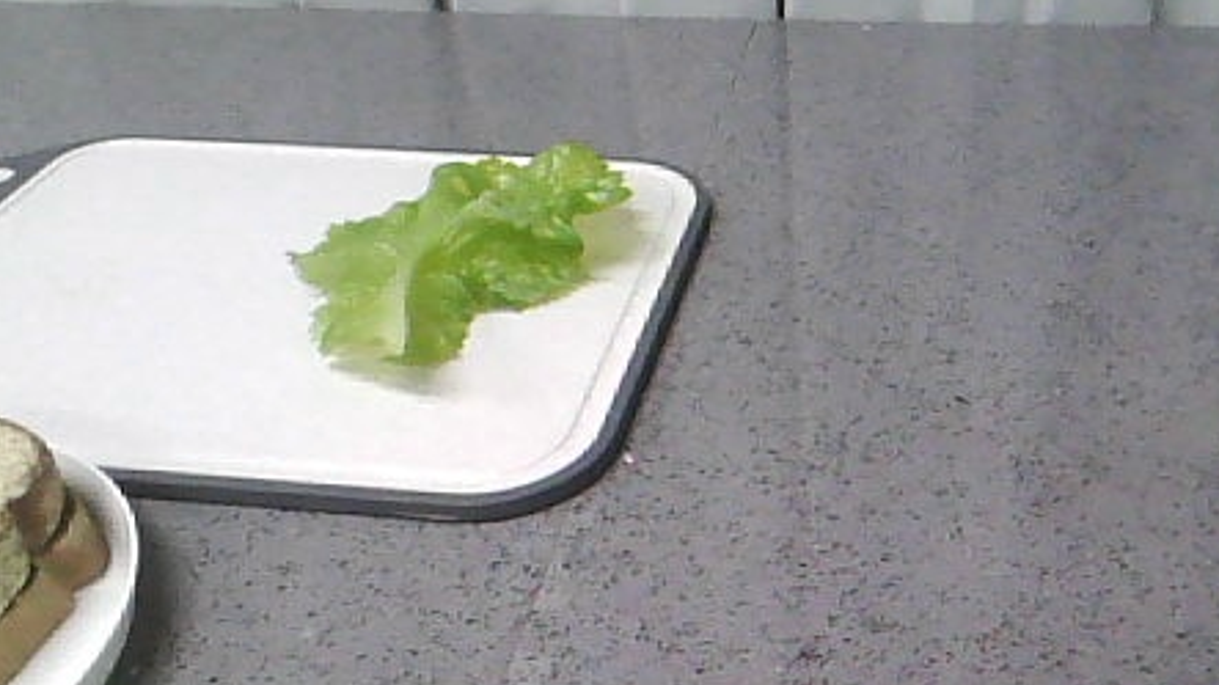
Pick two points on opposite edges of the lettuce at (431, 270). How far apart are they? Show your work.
True span ≈ 13.4 cm
Edge pixels: (315, 334), (611, 171)
Span in the image = √((611 - 315)² + (334 - 171)²) = 338 px
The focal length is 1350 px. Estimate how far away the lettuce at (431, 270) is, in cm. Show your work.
Distance = focal length × true span / span in the image = 1350 × 13.4 / 338 = 53.5 cm
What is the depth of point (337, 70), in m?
0.719
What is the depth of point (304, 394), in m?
0.478
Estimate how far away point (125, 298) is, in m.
0.531
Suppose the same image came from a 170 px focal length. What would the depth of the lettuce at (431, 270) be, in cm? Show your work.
Distance = focal length × true span / span in the image = 170 × 13.4 / 338 = 6.7 cm
